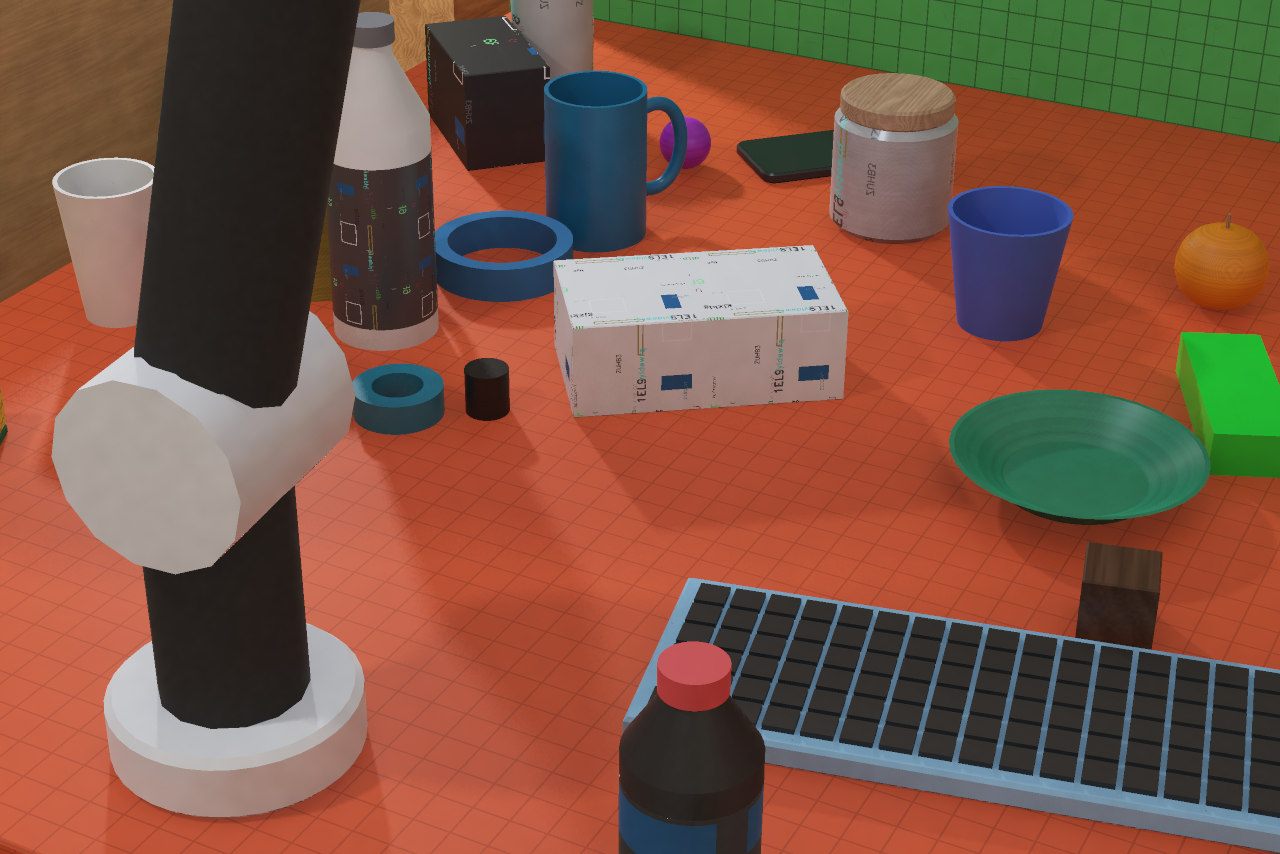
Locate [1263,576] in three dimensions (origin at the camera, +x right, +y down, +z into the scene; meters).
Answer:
(0.341, 0.082, 1.195)

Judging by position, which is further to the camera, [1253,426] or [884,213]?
[884,213]

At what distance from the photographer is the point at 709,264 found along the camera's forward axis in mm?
1390

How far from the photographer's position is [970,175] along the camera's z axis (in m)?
1.678

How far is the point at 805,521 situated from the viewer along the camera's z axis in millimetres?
1241

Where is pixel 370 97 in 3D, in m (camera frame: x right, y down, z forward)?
(-0.166, -0.203, 1.344)

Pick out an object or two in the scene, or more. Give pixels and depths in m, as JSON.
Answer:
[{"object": "ball", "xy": [694, 144], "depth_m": 1.660}, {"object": "keyboard", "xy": [996, 712], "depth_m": 1.059}]

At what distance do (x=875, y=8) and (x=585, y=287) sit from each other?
1.988 feet

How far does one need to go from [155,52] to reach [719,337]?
706 mm

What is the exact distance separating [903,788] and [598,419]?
384 mm

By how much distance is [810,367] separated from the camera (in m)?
1.351

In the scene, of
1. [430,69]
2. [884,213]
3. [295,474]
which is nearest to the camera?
[295,474]

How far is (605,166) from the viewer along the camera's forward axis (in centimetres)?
152.0

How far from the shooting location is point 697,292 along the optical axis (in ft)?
4.446

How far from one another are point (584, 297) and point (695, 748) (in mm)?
518

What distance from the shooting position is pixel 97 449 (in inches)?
36.84

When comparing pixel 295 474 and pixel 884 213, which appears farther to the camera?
pixel 884 213

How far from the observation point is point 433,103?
5.754ft
